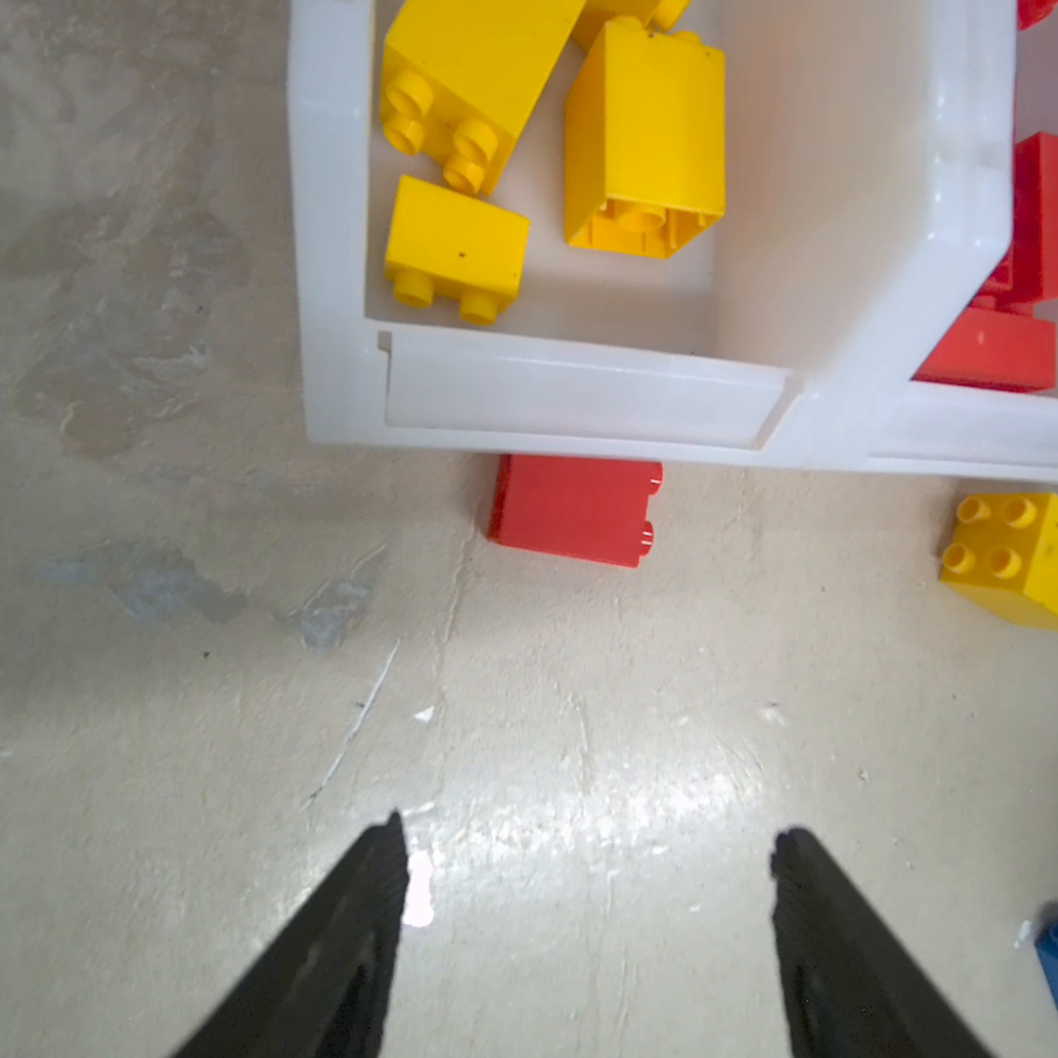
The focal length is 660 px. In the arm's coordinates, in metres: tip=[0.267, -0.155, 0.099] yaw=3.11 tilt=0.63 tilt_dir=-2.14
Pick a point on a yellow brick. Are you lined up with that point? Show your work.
Yellow brick: at (1037, 561)
Spot straight below the gripper: (492, 723)
Error right in the picture ~ 0.156 m
Error up in the picture ~ 0.038 m
Picture right, in the arm's axes = (cos(yaw), sin(yaw)) = (cos(3.11), sin(3.11)) = (-1.000, 0.032)
Picture up, in the arm's axes = (-sin(yaw), cos(yaw)) = (-0.032, -1.000)
Move = error right * picture right + error up * picture up = 0.156 * (-1.000, 0.032) + 0.038 * (-0.032, -1.000) = (-0.157, -0.033) m
Target = tip + move = (0.267, -0.155) + (-0.157, -0.033) = (0.110, -0.188) m
Distance to move = sqrt((-0.157)**2 + (-0.033)**2) = 0.160 m
Lined up (within 0.02 m)? 0.160 >= 0.02, so no
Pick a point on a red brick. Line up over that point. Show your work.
Red brick: at (569, 510)
Spot straight below the gripper: (492, 723)
Error right in the picture ~ 0.015 m
Error up in the picture ~ 0.052 m
Picture right, in the arm's axes = (cos(yaw), sin(yaw)) = (cos(3.11), sin(3.11)) = (-1.000, 0.032)
Picture up, in the arm's axes = (-sin(yaw), cos(yaw)) = (-0.032, -1.000)
Move = error right * picture right + error up * picture up = 0.015 * (-1.000, 0.032) + 0.052 * (-0.032, -1.000) = (-0.017, -0.052) m
Target = tip + move = (0.267, -0.155) + (-0.017, -0.052) = (0.250, -0.207) m
Distance to move = sqrt((-0.017)**2 + (-0.052)**2) = 0.055 m
Lined up before moving (within 0.02 m)? 0.055 >= 0.02, so no
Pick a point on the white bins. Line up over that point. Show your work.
White bins: at (579, 398)
Spot straight below the gripper: (492, 723)
Error right in the picture ~ 0.010 m
Error up in the picture ~ 0.072 m
Picture right, in the arm's axes = (cos(yaw), sin(yaw)) = (cos(3.11), sin(3.11)) = (-1.000, 0.032)
Picture up, in the arm's axes = (-sin(yaw), cos(yaw)) = (-0.032, -1.000)
Move = error right * picture right + error up * picture up = 0.010 * (-1.000, 0.032) + 0.072 * (-0.032, -1.000) = (-0.012, -0.072) m
Target = tip + move = (0.267, -0.155) + (-0.012, -0.072) = (0.255, -0.227) m
Distance to move = sqrt((-0.012)**2 + (-0.072)**2) = 0.073 m
Lined up before moving (within 0.02 m)? 0.073 >= 0.02, so no
